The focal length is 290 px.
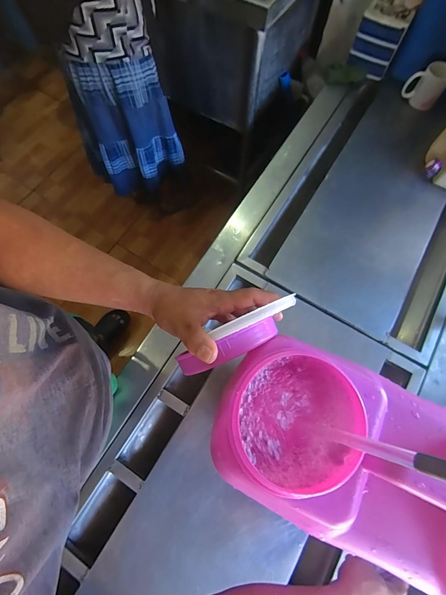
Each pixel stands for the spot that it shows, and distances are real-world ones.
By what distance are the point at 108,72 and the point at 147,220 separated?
2.585 feet

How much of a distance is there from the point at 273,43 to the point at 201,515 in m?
1.30

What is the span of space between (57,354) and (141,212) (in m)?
1.37

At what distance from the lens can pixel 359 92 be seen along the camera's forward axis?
986mm

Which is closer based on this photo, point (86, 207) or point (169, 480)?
point (169, 480)

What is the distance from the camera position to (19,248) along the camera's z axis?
0.951ft

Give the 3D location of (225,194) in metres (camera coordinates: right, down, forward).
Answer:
(0.010, -0.494, 1.390)

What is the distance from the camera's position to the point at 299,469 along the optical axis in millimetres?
251

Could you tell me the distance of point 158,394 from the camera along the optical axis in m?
0.64

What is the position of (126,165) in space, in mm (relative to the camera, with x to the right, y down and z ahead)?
(-380, -515, 1131)

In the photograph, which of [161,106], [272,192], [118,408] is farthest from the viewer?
[161,106]

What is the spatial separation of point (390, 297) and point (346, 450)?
1.920 ft

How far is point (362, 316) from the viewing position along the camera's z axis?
71.4 centimetres

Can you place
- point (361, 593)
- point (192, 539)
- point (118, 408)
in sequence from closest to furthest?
point (361, 593) < point (192, 539) < point (118, 408)

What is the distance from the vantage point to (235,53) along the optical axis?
898 mm

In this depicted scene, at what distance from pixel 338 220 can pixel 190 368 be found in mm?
685

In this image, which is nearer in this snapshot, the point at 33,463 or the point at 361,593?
the point at 33,463

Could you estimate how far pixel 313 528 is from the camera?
10.61 inches

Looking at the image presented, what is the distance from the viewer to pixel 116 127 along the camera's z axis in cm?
100.4

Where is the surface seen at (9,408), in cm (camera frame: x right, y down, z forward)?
(-19.5, 10.2, 25.6)

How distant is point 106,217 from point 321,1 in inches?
50.95

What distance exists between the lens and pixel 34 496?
242 millimetres
